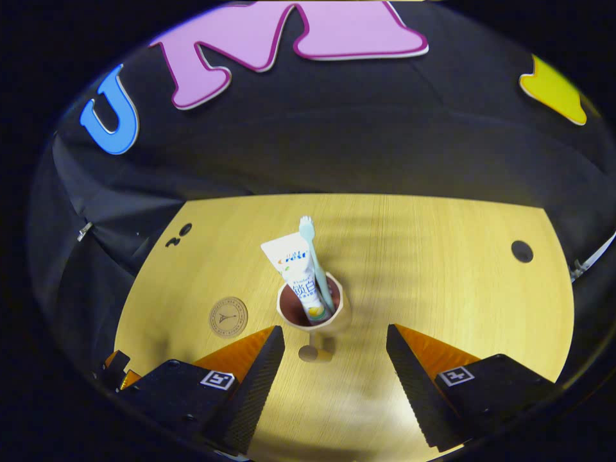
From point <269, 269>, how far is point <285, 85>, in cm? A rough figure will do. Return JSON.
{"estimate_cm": 35}
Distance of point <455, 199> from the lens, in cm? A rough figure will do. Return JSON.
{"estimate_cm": 35}
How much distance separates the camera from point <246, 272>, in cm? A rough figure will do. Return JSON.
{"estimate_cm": 39}
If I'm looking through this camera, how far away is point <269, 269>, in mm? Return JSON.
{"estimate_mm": 380}
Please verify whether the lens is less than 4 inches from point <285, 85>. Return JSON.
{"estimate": false}
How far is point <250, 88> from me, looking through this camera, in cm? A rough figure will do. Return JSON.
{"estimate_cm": 22}
